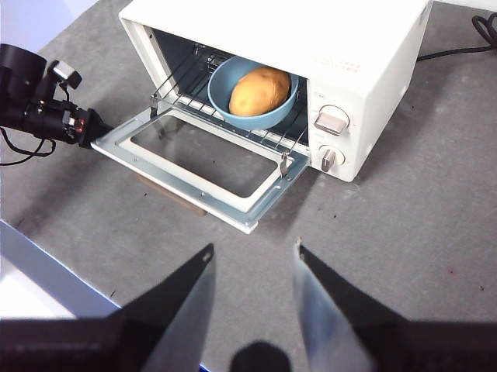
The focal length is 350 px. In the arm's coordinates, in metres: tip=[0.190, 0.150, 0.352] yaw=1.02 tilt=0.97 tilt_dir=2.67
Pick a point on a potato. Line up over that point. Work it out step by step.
Potato: pixel (258, 91)
Spot straight below the gripper: (280, 368)
Gap right in the image: about -0.015 m
Gap up in the image: about 0.298 m
Image right, in the arm's axes = (cos(yaw), sin(yaw)) = (cos(1.02), sin(1.02)) = (0.523, 0.852)
Image up, in the arm's axes = (-sin(yaw), cos(yaw)) = (-0.852, 0.523)
Move = gap right * image right + gap up * image up = -0.015 * (0.523, 0.852) + 0.298 * (-0.852, 0.523) = (-0.262, 0.143) m
New position = tip + move = (0.190, 0.150) + (-0.262, 0.143) = (-0.072, 0.293) m
Distance to move = sqrt((-0.262)^2 + 0.143^2) = 0.298 m
Already lined up (within 0.02 m)? 0.298 >= 0.02, so no
